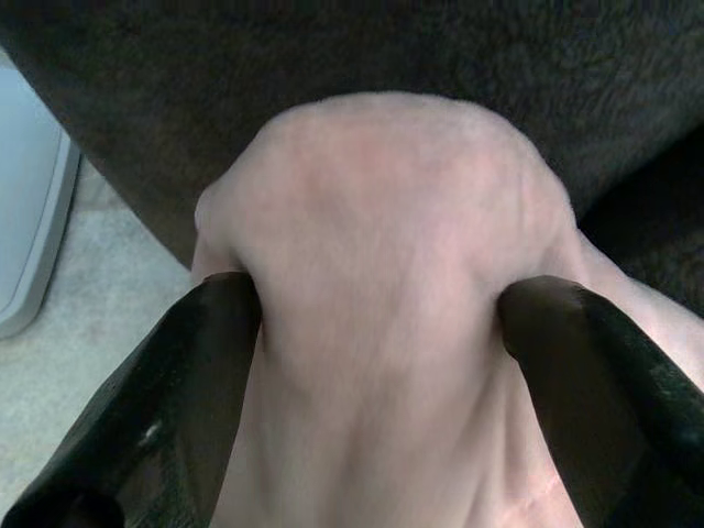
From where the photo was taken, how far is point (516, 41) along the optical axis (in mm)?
89

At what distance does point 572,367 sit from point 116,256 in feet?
1.26

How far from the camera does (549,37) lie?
3.48 inches

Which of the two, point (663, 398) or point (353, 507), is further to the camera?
point (353, 507)

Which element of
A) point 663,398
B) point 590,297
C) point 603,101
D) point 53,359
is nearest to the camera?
point 663,398

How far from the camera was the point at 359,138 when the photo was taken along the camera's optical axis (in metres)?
0.08

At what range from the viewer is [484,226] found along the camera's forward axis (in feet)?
0.29

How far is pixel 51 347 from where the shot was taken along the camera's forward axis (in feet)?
1.10

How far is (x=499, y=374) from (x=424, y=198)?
43 mm

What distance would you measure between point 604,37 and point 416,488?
9.9 cm

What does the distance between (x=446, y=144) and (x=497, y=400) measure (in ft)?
0.19

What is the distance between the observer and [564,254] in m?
0.10

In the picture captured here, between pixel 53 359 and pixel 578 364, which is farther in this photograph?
pixel 53 359

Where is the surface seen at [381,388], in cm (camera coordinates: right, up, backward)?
(0.5, -2.5, -8.6)

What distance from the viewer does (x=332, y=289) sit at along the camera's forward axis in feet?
0.27

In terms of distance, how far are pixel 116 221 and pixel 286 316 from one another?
36.0 cm

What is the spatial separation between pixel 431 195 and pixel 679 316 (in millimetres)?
86

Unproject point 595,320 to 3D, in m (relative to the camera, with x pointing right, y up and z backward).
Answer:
(0.040, -0.010, -0.073)

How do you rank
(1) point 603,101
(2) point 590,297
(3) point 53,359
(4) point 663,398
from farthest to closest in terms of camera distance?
1. (3) point 53,359
2. (1) point 603,101
3. (2) point 590,297
4. (4) point 663,398

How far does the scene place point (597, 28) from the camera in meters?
0.09

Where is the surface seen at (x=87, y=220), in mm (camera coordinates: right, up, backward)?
(-231, 32, -380)

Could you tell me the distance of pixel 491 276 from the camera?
91mm
